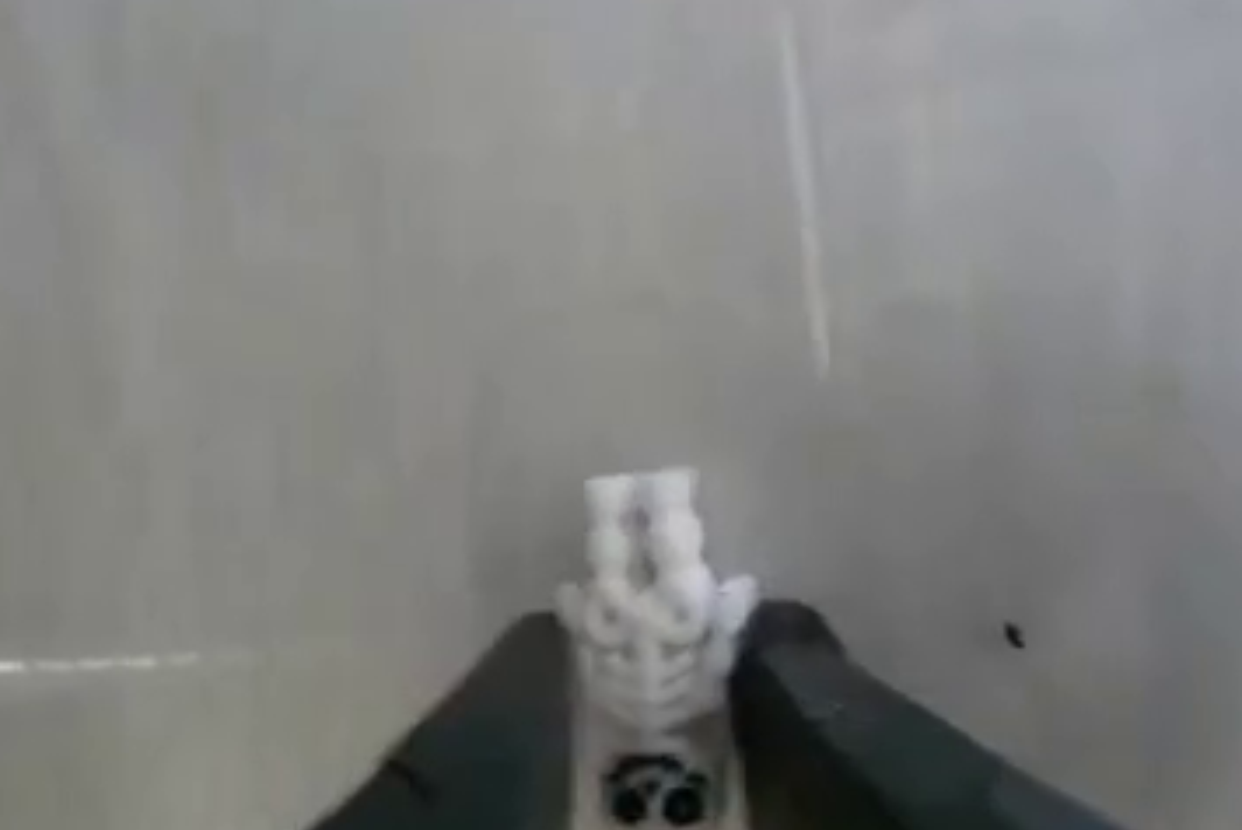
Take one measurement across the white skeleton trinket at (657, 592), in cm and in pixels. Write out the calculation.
Real span ≈ 2.1 cm
Opposite edges: (657, 474), (657, 733)
Span in the image = 733 − 474 = 259 px
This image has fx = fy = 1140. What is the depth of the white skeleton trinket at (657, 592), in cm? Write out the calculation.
Distance from the camera = focal length × real span / span in the image = 1140 × 2.1 / 259 = 9.2 cm
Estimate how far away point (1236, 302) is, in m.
0.080
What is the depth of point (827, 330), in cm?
9.0
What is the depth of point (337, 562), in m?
0.108
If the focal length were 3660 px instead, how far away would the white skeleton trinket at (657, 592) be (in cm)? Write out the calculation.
Distance from the camera = focal length × real span / span in the image = 3660 × 2.1 / 259 = 29.7 cm
